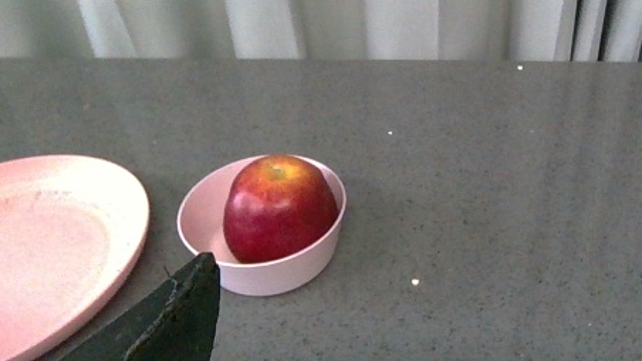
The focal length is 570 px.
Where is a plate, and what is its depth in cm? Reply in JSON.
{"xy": [47, 228], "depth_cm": 45.2}
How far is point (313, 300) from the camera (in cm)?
39.3
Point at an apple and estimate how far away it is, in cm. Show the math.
Location: (281, 209)
Edges: (223, 232), (325, 181)
Apparent size = √((325 − 223)² + (232 − 181)²) = 114 px
True size ≈ 7.8 cm
Depth = focal length × true size / apparent size = 570 × 7.8 / 114 = 39.0 cm
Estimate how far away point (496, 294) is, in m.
0.397
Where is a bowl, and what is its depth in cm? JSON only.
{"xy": [199, 221], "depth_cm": 41.6}
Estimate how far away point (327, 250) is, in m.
0.398
